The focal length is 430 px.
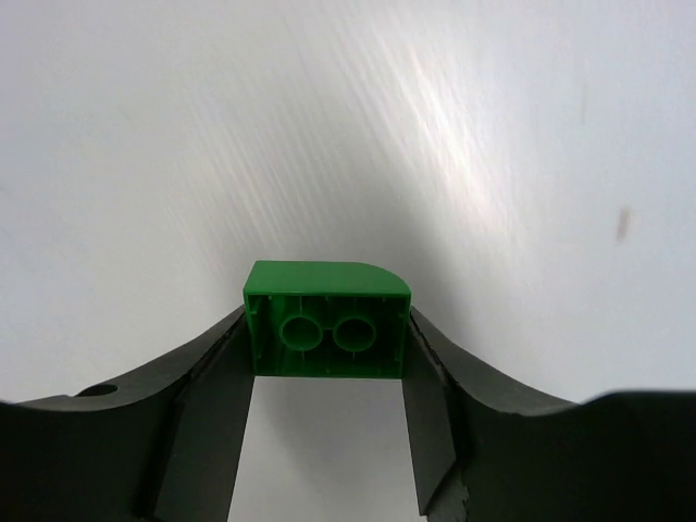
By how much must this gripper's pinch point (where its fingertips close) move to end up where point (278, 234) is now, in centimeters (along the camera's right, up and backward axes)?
(-2.7, 3.2, -5.5)

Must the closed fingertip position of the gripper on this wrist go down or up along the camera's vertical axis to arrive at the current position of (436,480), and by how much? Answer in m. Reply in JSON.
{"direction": "down", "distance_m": 0.029}

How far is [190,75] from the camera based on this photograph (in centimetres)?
19.6

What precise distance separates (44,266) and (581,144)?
27.1 cm

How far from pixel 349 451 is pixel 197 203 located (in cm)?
14.8

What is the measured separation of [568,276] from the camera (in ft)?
0.62

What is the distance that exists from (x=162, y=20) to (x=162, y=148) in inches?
2.25

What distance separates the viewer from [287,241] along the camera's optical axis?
0.20m

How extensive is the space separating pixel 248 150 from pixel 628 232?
0.17m

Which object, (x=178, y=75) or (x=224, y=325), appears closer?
(x=224, y=325)

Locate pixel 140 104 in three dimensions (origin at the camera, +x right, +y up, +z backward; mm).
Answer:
(-99, 78, -202)

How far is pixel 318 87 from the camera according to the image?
0.19 m

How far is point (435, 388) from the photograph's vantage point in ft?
0.30

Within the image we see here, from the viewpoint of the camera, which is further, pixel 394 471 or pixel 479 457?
pixel 394 471

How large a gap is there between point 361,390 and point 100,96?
193 mm

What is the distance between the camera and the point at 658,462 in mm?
32

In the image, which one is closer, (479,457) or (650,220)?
(479,457)

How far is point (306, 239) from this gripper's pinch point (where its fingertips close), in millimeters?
63

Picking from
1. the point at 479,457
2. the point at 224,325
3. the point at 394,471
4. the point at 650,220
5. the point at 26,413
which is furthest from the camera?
the point at 394,471

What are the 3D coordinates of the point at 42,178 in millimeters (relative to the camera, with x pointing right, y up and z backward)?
(-157, 46, -216)

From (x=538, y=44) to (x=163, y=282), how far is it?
20.5cm

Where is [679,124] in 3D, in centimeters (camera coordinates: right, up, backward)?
(13.5, 5.8, -17.2)

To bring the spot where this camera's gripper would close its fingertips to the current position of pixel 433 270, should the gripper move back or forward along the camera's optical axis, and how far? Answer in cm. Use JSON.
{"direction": "forward", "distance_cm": 4.8}

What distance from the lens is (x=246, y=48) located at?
0.624ft

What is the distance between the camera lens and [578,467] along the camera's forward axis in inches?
1.70

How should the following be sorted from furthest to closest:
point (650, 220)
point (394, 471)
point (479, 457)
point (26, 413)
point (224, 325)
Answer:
point (394, 471) → point (650, 220) → point (224, 325) → point (479, 457) → point (26, 413)

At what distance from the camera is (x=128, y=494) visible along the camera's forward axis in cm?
6.5
